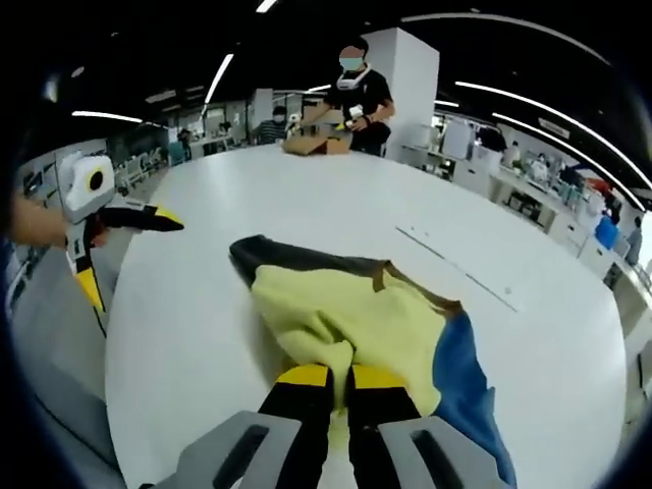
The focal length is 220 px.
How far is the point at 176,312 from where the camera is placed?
232mm

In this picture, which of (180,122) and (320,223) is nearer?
(320,223)

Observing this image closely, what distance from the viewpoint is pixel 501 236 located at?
1.435 ft

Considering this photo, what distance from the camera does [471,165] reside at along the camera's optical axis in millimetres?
1721

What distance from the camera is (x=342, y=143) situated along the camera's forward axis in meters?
1.097

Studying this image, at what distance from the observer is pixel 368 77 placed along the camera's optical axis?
95.3 centimetres

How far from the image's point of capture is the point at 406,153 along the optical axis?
256.9cm

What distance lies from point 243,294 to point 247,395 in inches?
5.37

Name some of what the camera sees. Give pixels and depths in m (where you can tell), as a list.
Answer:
- cardboard box (317, 144): 1.033 m
- garment (336, 311)
- worktop (305, 194): 0.553 m
- blue cloth (463, 377): 0.162 m

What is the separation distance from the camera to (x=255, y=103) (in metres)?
4.204

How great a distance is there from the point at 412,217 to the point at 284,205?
301 millimetres

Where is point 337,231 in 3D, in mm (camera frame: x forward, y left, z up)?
(394, -3, 56)

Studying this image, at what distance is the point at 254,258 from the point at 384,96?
1.329m

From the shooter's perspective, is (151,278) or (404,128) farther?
(404,128)

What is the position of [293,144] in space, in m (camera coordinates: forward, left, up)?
(1.095, 0.244, 0.682)

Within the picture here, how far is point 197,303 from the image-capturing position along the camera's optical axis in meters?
0.248

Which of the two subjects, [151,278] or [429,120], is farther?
[429,120]

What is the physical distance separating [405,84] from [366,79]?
1.828 m
